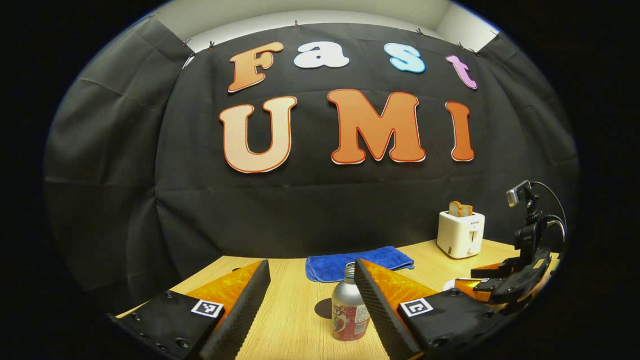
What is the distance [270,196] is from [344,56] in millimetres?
608

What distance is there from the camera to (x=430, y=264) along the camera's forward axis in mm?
380

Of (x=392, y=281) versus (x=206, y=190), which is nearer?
(x=392, y=281)

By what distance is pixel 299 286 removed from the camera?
1.173 feet

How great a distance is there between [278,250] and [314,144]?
36.3 centimetres

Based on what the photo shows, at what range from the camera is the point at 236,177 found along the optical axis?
1.555 ft

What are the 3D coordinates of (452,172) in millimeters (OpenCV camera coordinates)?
(488, -35, 533)

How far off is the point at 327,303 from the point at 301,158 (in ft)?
1.315

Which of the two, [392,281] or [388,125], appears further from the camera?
[388,125]

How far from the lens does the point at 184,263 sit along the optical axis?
1.530ft

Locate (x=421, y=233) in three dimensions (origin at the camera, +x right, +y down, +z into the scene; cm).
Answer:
(35.8, 20.9, 53.1)

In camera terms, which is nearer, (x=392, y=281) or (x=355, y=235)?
(x=392, y=281)

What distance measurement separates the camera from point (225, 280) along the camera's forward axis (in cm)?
8.9

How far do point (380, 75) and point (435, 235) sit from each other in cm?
67.6

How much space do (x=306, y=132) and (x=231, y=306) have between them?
468 millimetres

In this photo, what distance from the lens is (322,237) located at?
0.497 metres

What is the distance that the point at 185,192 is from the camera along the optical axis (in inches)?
18.29

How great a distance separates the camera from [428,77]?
508 mm

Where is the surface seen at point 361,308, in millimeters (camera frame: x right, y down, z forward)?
(57, 186, 170)

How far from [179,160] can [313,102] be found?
0.492 m

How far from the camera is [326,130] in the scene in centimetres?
47.5
